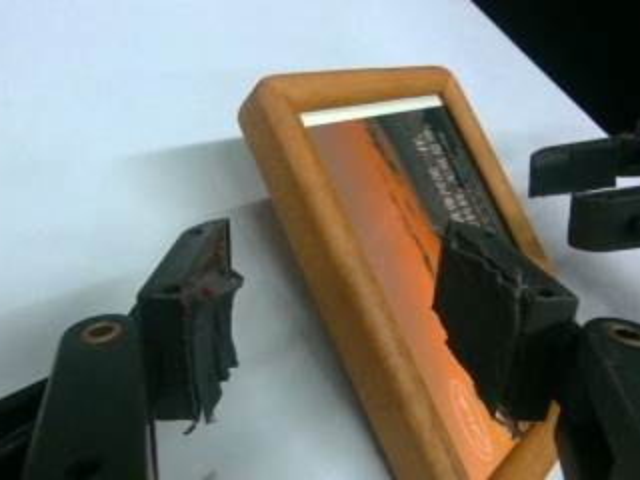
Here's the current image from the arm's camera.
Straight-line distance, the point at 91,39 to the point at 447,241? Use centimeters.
Around 20.9 centimeters.

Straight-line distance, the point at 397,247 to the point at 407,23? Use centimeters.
Around 30.9 centimeters.

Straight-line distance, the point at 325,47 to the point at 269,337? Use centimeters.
Around 22.5 centimeters.

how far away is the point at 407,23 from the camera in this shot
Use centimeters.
I'd say 39.6 centimeters.

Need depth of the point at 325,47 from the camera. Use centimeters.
The camera is 30.8 centimeters from the point at 325,47.

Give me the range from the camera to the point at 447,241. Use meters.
Around 0.101 meters.

